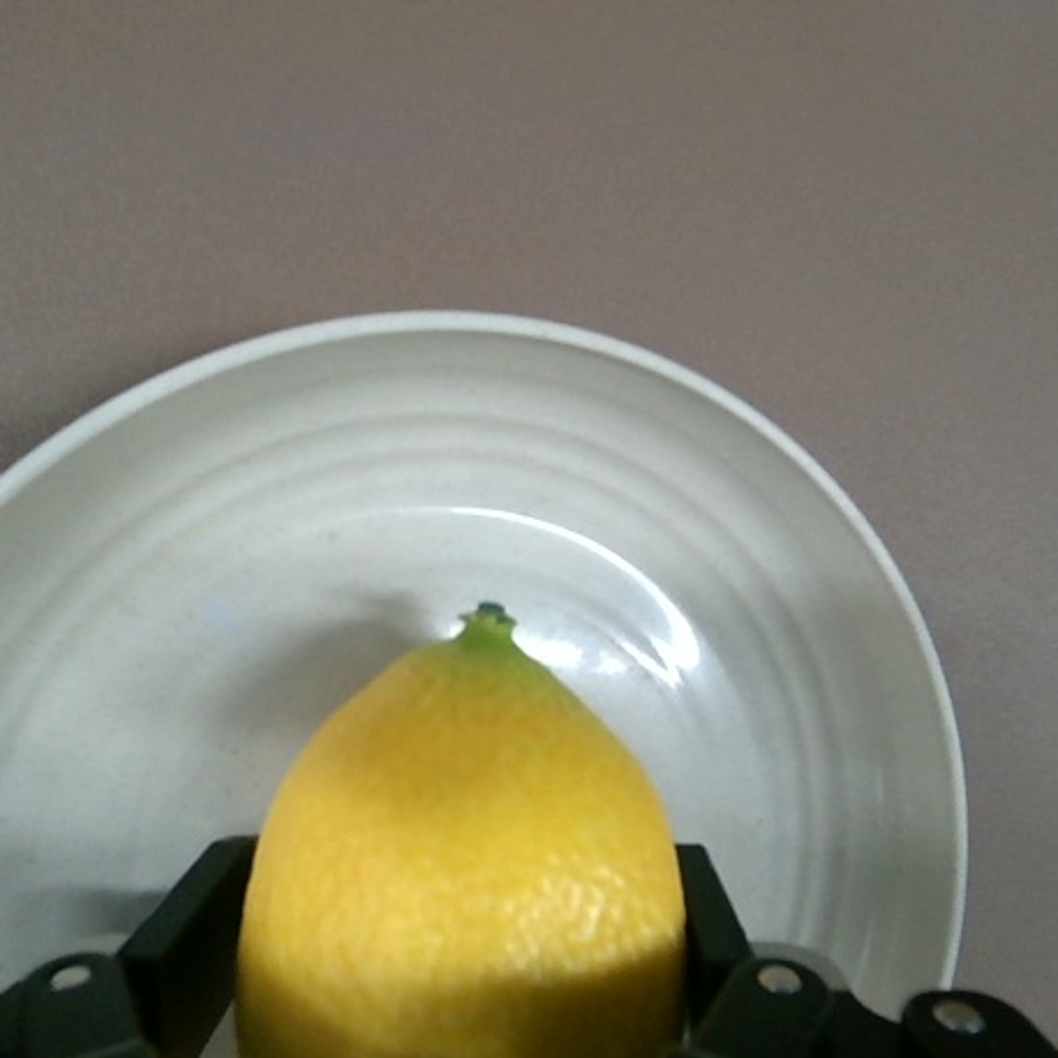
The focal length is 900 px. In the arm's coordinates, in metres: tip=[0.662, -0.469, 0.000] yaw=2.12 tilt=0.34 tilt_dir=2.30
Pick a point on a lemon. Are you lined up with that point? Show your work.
Lemon: at (463, 936)
Going straight down, the gripper lands at: (456, 902)
Gap right in the image ≈ -0.014 m
Gap up in the image ≈ 0.021 m, ignoring height (the point only appears below the landing spot because of the viewpoint)
Image right, in the arm's axes = (cos(yaw), sin(yaw)) = (cos(2.12), sin(2.12)) = (-0.522, 0.853)
Image up, in the arm's axes = (-sin(yaw), cos(yaw)) = (-0.853, -0.522)
Move = gap right · image right + gap up · image up = -0.014 · (-0.522, 0.853) + 0.021 · (-0.853, -0.522) = (-0.011, -0.023) m
Target = tip + move = (0.662, -0.469) + (-0.011, -0.023) = (0.651, -0.492) m
Distance to move = √((-0.011)² + (-0.023)²) = 0.025 m
Lined up (within 0.02 m)? 0.025 ≥ 0.02, so no
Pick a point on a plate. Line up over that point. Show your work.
Plate: at (77, 698)
Going straight down, the gripper lands at: (456, 902)
Gap right in the image ≈ -0.061 m
Gap up in the image ≈ 0.044 m
Image right, in the arm's axes = (cos(yaw), sin(yaw)) = (cos(2.12), sin(2.12)) = (-0.522, 0.853)
Image up, in the arm's axes = (-sin(yaw), cos(yaw)) = (-0.853, -0.522)
Move = gap right · image right + gap up · image up = -0.061 · (-0.522, 0.853) + 0.044 · (-0.853, -0.522) = (-0.006, -0.075) m
Target = tip + move = (0.662, -0.469) + (-0.006, -0.075) = (0.656, -0.544) m
Distance to move = √((-0.006)² + (-0.075)²) = 0.075 m
Lined up before moving (within 0.02 m)? 0.075 ≥ 0.02, so no
